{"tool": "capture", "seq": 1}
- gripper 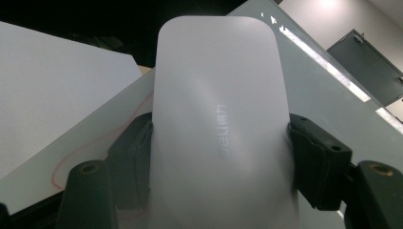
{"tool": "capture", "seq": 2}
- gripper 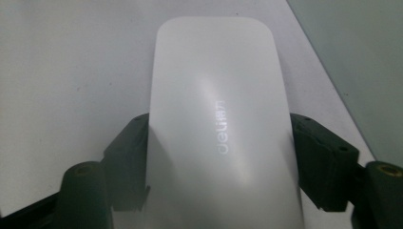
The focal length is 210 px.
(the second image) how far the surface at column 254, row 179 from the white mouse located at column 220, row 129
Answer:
2.1cm
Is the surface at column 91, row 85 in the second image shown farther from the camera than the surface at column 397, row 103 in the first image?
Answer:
No
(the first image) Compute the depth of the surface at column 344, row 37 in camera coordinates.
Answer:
322.0cm
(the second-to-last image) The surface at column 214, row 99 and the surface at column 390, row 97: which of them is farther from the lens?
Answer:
The surface at column 390, row 97
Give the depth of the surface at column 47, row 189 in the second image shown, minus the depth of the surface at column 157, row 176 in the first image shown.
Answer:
2.4cm
